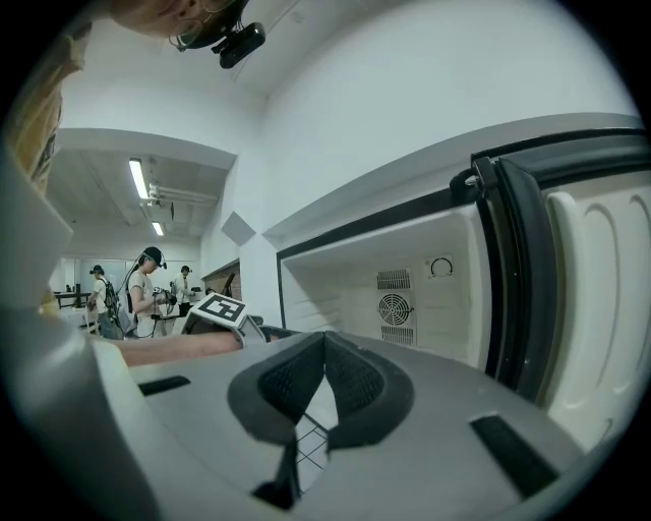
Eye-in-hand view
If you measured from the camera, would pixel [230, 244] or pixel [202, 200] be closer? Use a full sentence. From the camera's viewpoint, the closer of pixel [230, 244] and pixel [202, 200] is pixel [230, 244].
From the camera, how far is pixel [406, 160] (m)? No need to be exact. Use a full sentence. Pixel [406, 160] appears at a camera distance of 0.37 metres.
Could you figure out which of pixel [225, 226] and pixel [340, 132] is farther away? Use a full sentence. Between pixel [225, 226] and pixel [340, 132], the greater distance from the camera belongs to pixel [225, 226].
